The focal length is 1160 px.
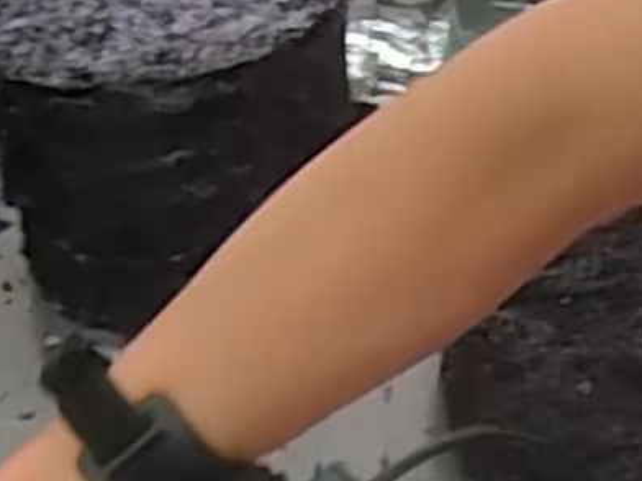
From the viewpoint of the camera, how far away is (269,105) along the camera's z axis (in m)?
0.60

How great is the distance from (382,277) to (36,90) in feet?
1.05

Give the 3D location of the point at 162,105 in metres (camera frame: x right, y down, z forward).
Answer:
(-0.078, -0.067, 0.567)

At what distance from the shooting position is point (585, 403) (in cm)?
59.9

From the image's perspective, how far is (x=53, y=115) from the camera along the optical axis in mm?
591

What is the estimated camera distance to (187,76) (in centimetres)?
56.7

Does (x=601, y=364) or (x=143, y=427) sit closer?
(x=143, y=427)

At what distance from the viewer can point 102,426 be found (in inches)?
13.29

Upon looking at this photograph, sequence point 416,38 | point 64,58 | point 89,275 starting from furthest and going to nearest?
point 416,38 > point 89,275 > point 64,58

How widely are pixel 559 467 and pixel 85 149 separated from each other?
0.932 ft

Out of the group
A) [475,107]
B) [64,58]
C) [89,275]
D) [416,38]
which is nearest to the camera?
[475,107]

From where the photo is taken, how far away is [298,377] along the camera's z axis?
340 mm

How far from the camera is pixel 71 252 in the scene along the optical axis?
661mm

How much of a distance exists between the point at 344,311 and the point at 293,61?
0.944ft

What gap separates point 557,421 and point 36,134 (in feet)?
1.01

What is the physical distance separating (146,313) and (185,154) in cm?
11.7

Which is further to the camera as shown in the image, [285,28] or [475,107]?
[285,28]

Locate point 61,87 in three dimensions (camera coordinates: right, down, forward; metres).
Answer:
(-0.132, -0.078, 0.580)

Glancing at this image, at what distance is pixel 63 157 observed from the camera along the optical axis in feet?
1.99

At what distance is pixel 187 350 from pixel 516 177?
0.11m

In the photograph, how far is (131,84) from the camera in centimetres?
57.1

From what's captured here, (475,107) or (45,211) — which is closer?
(475,107)

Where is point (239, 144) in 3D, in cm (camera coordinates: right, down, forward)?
(-4.2, -4.9, 59.3)
